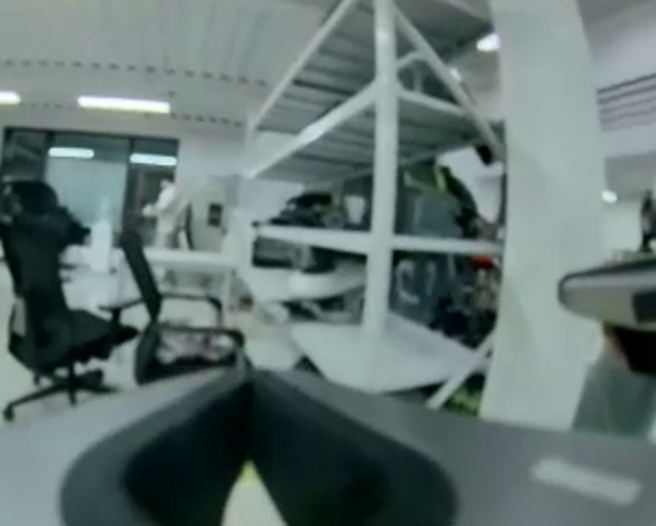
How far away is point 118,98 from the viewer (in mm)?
3230

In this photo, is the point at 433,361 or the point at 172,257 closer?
the point at 433,361

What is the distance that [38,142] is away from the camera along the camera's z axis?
322.8 centimetres

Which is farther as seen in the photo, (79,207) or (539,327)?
(79,207)

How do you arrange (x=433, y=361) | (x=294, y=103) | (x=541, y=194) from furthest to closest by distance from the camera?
(x=294, y=103)
(x=433, y=361)
(x=541, y=194)

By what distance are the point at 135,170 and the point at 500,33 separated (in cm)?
457.2

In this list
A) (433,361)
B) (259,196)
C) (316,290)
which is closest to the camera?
(433,361)

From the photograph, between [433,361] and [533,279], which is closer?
[533,279]

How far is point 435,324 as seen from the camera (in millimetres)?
1692

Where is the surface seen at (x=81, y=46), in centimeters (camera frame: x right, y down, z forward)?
(-258.3, -233.5, 237.8)

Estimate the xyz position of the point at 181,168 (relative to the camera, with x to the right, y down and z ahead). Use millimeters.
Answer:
(-2155, -1396, 4373)

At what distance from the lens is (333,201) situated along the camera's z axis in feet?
6.560

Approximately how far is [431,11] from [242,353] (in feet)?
4.787

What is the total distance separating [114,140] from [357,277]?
13.997ft

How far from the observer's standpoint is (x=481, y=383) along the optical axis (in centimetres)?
130.1

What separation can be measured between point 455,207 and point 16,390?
227.9 centimetres

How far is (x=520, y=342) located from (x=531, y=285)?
0.543 feet

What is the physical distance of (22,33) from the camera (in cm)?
187.5

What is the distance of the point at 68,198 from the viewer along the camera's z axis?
11.902ft

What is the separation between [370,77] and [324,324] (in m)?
1.265

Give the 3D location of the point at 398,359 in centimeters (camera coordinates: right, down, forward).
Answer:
(24.7, 33.3, 115.5)

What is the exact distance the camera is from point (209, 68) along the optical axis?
3.281 meters

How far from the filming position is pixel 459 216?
114.5 cm
